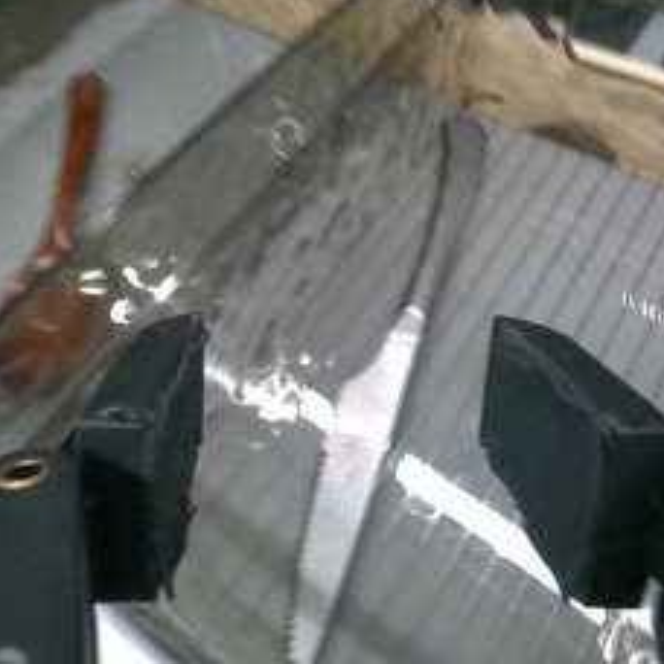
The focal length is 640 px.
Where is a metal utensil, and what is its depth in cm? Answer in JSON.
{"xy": [371, 394], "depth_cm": 22.1}
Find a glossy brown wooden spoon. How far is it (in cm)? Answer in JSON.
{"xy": [48, 336], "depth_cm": 17.9}
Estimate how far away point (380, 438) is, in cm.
21.3
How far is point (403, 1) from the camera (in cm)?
24.7
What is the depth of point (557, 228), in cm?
24.9
